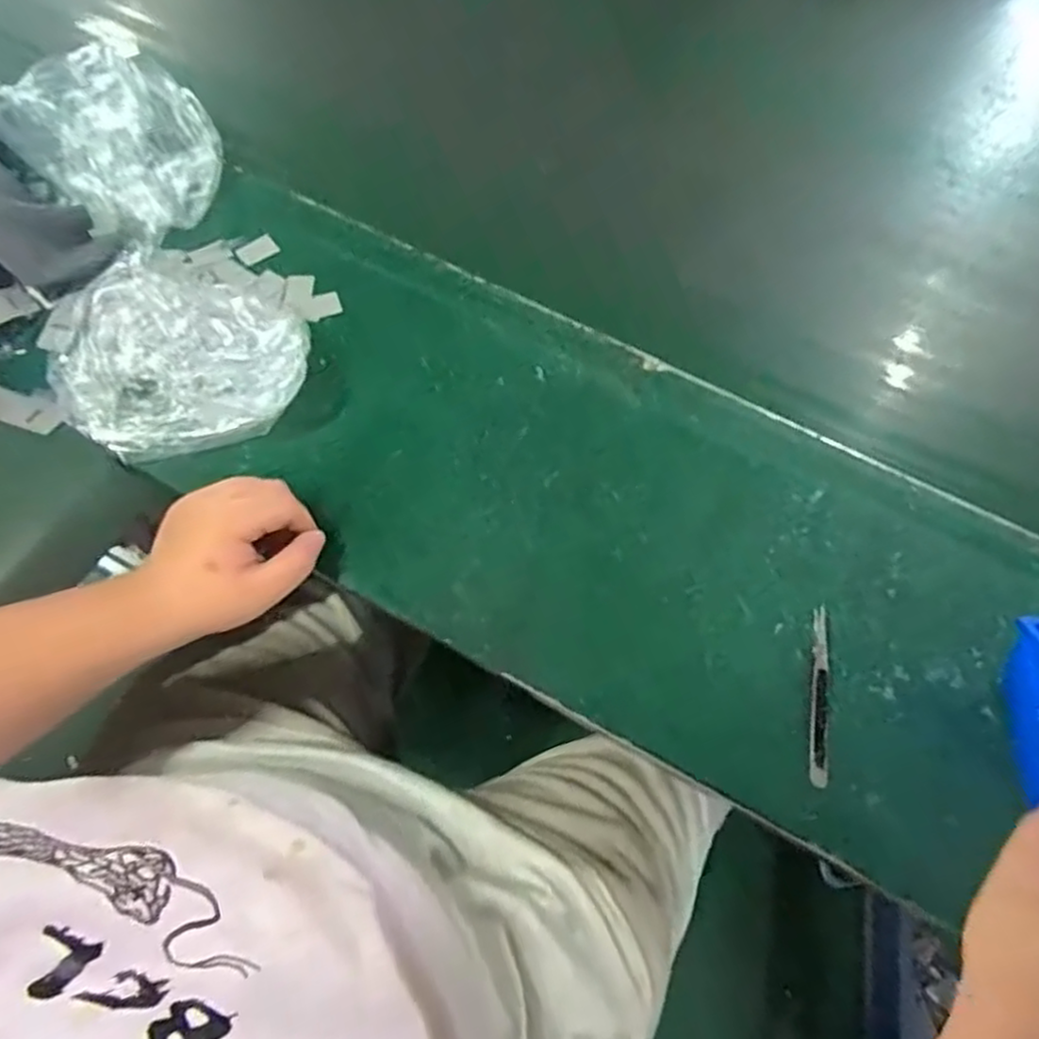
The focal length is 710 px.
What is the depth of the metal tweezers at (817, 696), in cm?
47.1
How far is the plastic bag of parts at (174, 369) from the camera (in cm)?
53.6
